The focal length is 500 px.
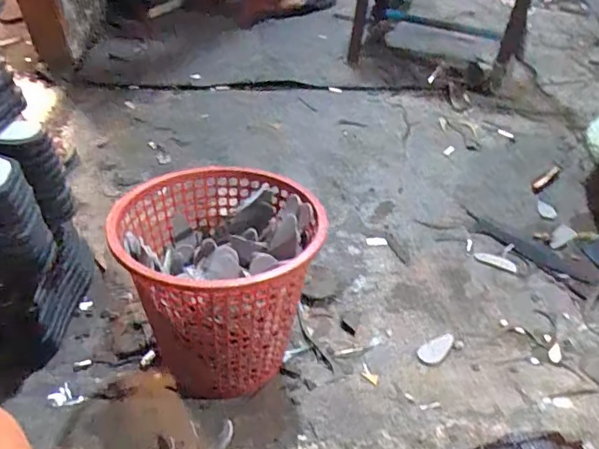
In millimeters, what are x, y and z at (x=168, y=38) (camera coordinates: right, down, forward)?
(-418, -593, 1591)

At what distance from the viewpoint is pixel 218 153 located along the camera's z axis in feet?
3.772

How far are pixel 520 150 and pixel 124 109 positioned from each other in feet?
3.118

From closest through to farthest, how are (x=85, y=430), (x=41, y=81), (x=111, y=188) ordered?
(x=85, y=430), (x=111, y=188), (x=41, y=81)

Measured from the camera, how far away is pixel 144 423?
633 mm

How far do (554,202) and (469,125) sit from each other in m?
0.298

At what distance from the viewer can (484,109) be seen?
1.258 metres

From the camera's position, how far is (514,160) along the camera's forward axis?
1.096m

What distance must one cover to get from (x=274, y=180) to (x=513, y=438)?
443 mm

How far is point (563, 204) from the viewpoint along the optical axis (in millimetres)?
987

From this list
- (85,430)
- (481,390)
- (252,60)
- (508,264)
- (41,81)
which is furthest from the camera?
(252,60)

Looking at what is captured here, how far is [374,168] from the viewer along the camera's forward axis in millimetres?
1093

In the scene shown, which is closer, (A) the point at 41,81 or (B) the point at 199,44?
(A) the point at 41,81

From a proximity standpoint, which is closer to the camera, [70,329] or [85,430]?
[85,430]

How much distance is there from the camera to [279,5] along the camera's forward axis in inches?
65.17

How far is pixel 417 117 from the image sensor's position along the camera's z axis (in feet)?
4.024

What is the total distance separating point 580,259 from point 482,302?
0.692ft

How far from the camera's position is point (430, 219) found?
0.974 m

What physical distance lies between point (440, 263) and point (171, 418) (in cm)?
51.5

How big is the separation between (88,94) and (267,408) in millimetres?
1047

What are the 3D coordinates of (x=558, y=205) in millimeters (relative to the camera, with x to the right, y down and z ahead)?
(512, -37, 985)

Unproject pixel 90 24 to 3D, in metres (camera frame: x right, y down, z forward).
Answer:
(-0.650, -0.623, 1.554)
